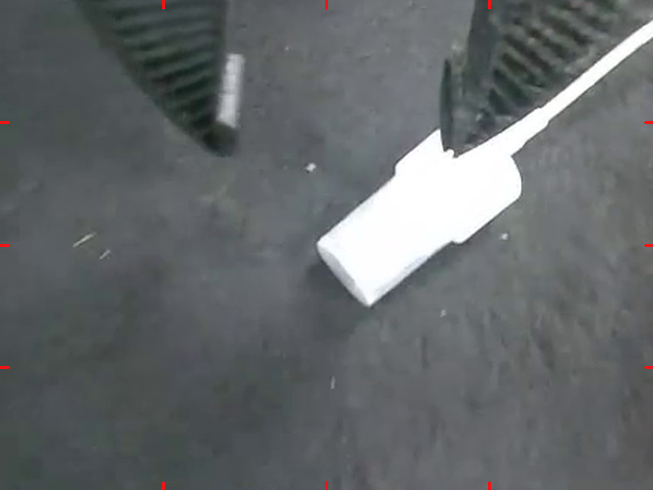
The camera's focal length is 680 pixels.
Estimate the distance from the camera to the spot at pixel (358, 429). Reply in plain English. In this image, the depth of the spot at pixel (358, 429) is roughly 0.137 m.
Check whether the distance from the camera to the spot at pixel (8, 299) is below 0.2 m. yes
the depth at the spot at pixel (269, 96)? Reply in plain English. The spot at pixel (269, 96) sits 0.169 m from the camera.
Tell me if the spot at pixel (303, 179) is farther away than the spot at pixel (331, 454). yes
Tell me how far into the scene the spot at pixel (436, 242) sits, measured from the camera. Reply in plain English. Seen from the camera, the spot at pixel (436, 242) lies at a depth of 0.149 m.
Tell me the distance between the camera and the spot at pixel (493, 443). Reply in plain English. Looking through the camera, the spot at pixel (493, 443) is about 0.135 m away.
